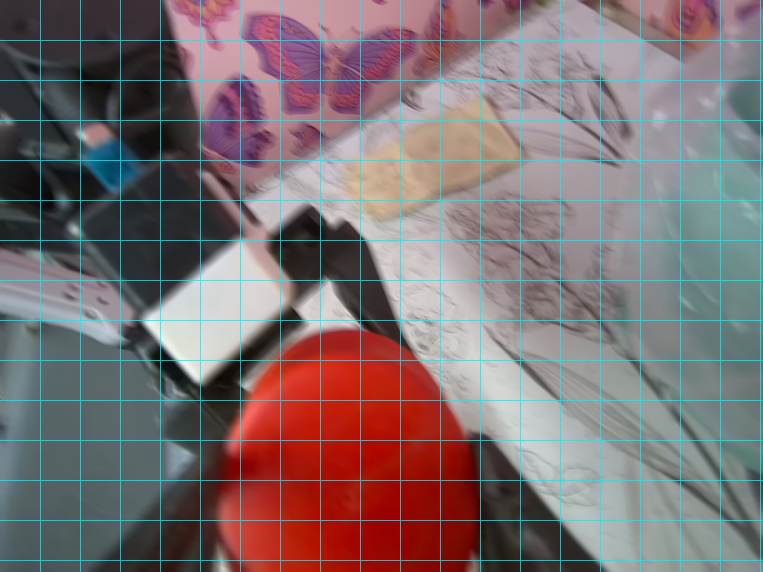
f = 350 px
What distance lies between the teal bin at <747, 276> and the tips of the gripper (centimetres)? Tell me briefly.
Right now, the teal bin at <747, 276> is 17.6 centimetres from the gripper tips.
